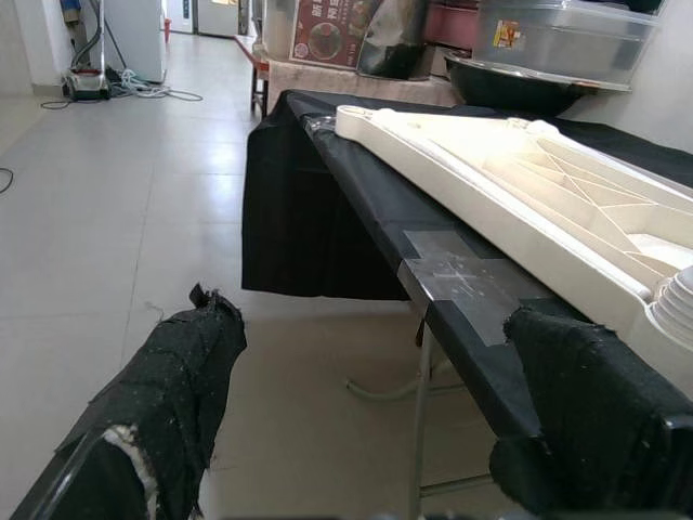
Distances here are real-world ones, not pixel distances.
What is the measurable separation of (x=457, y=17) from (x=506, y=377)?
3.649ft

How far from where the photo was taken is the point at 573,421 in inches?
3.11

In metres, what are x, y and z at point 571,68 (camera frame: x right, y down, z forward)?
(0.449, -0.396, 0.895)

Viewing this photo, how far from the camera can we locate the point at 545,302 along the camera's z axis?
31.9 centimetres

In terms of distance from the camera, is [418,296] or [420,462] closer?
[418,296]

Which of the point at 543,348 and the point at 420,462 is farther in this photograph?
the point at 420,462

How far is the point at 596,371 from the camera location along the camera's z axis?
0.074 m

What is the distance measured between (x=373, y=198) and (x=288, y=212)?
0.503 meters

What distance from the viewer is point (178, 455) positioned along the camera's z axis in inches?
2.75

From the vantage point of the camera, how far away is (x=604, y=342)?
77mm

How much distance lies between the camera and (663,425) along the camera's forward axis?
62mm

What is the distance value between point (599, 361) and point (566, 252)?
27.4cm

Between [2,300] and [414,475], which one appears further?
[2,300]

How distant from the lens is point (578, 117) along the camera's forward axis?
1.023 m

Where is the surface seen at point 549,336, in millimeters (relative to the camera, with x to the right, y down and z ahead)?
(40, 15, 89)

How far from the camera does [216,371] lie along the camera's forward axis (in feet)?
0.278

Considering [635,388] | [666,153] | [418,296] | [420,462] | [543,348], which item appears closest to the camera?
[635,388]

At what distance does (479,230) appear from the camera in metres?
0.395

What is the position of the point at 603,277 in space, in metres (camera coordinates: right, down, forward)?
(0.169, 0.010, 0.295)

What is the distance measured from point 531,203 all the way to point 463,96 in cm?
68.8

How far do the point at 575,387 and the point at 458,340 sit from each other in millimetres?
193

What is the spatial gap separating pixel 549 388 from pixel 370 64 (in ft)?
3.647

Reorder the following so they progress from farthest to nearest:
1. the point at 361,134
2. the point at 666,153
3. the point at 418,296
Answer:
the point at 666,153 > the point at 361,134 > the point at 418,296
